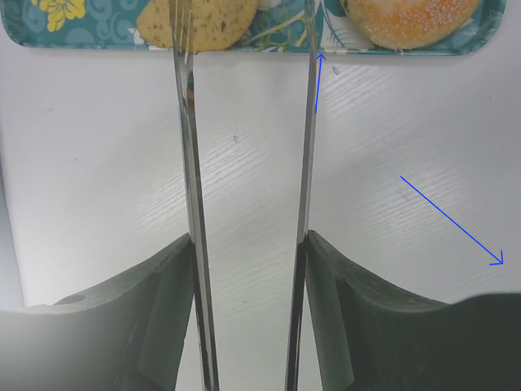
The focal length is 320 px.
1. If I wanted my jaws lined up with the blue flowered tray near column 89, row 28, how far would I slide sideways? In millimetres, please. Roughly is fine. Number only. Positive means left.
+136
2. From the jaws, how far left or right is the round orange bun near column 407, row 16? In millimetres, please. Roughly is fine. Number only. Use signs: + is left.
-91
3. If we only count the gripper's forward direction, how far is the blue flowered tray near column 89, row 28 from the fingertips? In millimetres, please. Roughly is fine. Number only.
195
